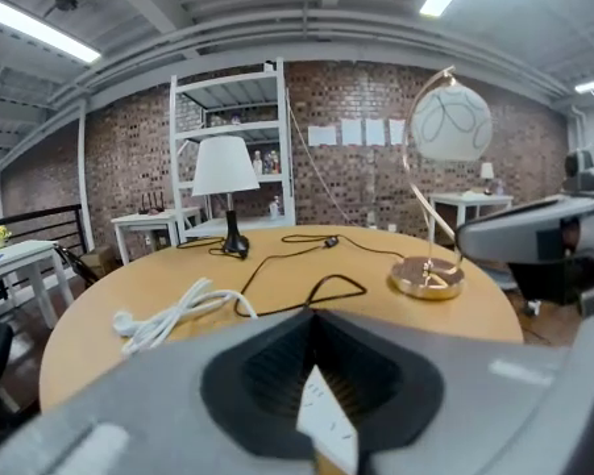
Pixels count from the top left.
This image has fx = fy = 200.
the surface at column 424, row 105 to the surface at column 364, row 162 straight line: 1.75 meters
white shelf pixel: column 239, row 130
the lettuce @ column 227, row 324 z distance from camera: Not in this picture
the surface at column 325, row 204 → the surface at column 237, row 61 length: 1.75 meters
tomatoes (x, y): No tomatoes visible
